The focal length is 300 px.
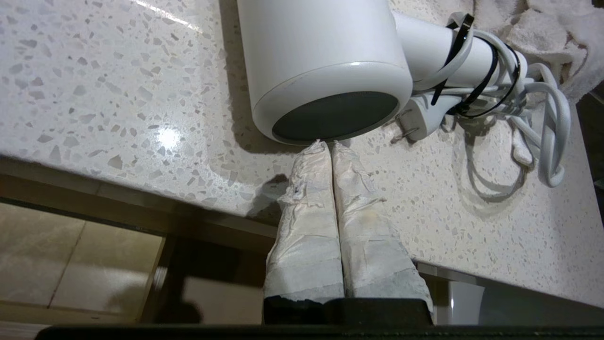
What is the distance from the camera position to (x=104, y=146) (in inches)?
4.70

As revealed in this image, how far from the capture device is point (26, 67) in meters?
0.11

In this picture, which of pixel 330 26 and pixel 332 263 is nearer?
pixel 332 263

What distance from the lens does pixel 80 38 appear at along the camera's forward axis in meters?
0.13

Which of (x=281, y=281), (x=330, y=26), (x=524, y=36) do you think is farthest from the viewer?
(x=524, y=36)

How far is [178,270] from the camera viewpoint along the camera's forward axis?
0.65 meters

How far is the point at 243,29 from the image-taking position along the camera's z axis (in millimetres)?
128

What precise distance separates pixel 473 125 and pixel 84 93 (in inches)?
10.29

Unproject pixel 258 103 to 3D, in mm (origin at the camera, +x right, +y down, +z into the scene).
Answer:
(-17, -26, 115)

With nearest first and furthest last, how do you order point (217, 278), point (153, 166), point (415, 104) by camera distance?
point (153, 166) < point (415, 104) < point (217, 278)

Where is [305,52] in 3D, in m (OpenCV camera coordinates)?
(0.001, -0.041, 0.104)

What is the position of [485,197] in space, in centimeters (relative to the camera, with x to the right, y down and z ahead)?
(13.9, 2.0, 23.0)

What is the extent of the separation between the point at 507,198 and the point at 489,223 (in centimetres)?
3.7

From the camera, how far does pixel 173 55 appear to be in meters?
0.14

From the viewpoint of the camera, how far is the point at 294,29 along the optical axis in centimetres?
10.6

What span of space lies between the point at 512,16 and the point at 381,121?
26.6cm

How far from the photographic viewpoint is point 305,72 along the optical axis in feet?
0.34

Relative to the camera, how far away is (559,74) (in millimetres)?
261

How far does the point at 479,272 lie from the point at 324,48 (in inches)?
7.35

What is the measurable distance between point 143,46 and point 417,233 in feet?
0.58

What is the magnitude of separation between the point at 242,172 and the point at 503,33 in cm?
28.2

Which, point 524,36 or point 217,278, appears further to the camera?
point 217,278
